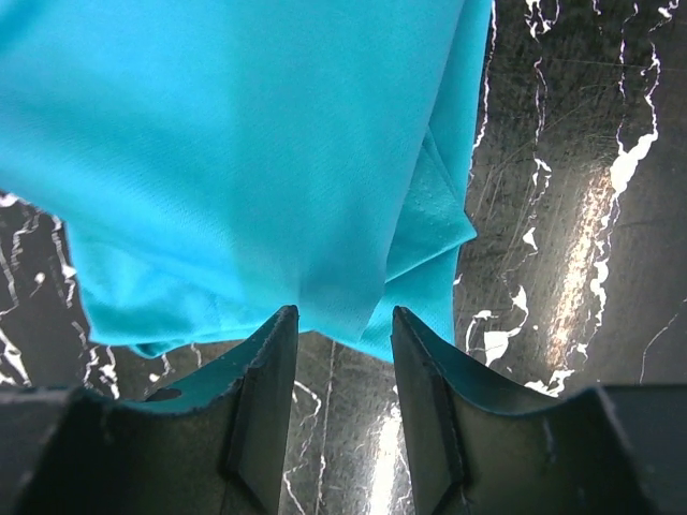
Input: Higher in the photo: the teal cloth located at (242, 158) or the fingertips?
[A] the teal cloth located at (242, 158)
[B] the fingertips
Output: A
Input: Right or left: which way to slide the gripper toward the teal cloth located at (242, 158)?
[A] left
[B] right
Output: A
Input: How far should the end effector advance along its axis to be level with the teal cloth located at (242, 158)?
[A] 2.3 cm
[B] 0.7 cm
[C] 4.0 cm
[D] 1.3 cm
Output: C
